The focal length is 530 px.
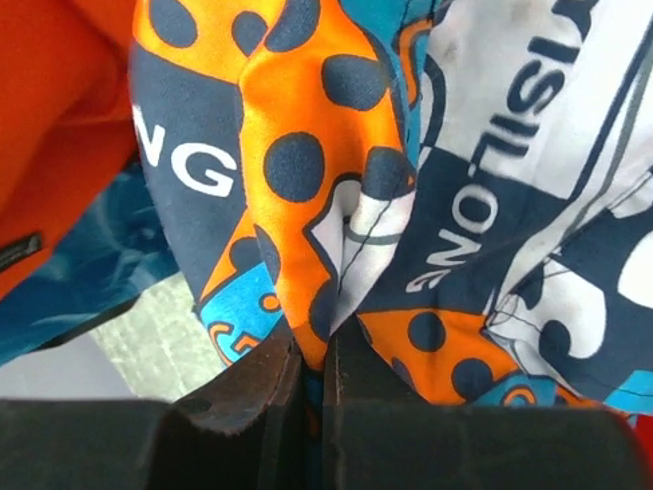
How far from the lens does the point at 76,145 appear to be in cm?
33.3

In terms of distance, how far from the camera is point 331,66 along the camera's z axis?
3.63 inches

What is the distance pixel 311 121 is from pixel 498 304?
10.0 centimetres

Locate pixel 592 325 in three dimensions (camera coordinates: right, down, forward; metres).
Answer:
(0.079, 0.024, 0.153)

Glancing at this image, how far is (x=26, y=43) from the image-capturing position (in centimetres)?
26.9

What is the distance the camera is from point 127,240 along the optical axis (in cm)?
40.1

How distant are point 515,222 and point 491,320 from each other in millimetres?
33

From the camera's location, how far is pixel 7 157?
0.841ft

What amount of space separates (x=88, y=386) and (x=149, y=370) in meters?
0.134

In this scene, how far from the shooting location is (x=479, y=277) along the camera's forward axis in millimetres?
162

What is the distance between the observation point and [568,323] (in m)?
0.156

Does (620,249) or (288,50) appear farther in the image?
(620,249)

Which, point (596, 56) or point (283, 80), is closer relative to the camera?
point (283, 80)

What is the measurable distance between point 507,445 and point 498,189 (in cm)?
12.8

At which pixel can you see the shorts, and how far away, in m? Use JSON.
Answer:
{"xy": [533, 232], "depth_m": 0.155}

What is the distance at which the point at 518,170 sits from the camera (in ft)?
0.482

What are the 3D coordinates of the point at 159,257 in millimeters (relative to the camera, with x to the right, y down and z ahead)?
(-134, 10, 427)
